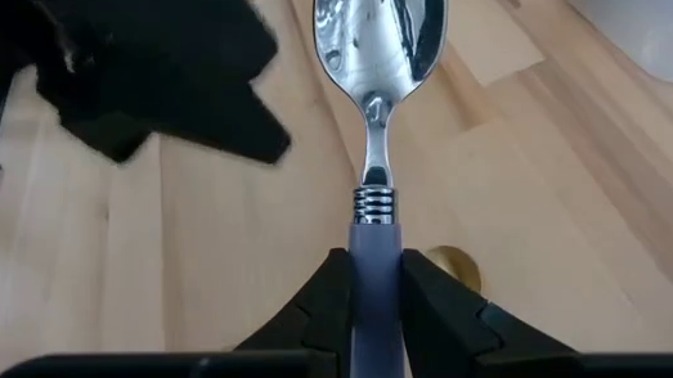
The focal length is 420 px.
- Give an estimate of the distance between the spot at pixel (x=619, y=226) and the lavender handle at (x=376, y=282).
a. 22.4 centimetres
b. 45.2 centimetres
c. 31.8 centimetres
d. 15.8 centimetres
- d.
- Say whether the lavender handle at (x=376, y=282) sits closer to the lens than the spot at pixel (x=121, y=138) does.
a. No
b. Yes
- b.
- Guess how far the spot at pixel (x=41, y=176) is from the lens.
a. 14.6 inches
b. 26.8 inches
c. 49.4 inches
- a.
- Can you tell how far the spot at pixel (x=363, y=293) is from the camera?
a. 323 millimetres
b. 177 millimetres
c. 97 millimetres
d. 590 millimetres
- c.
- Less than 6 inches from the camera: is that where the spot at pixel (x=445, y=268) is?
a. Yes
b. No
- b.
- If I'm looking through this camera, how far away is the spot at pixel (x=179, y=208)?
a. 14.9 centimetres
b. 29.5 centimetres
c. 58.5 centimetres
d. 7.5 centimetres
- b.
